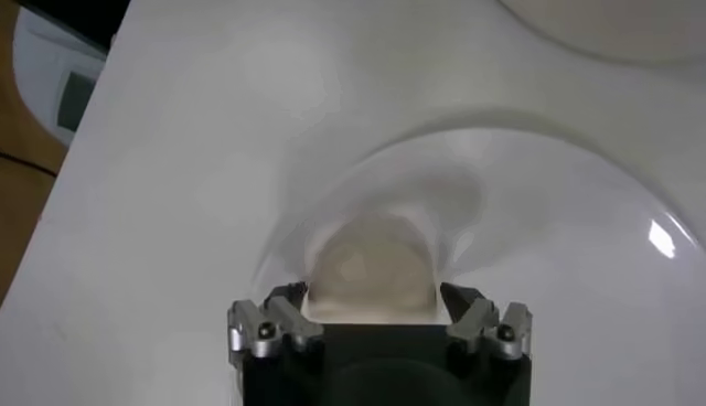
How far does the camera sit from the plate located at column 574, row 243? -> 24.6 cm
If you stretched a string from the plate located at column 574, row 243 straight to the spot at column 108, row 364, how long would it be? -> 32.8 cm
I want to know how far the spot at column 178, row 351 is from the spot at column 586, row 62. -> 35.3 cm
More than 10 cm between the camera and the spot at column 108, row 364? Answer yes or no. -> yes
From this vantage point, how far off is the spot at column 178, row 351? -> 24.4 cm
At what distance from the camera does the spot at column 53, row 362 appear? -> 24.3 cm
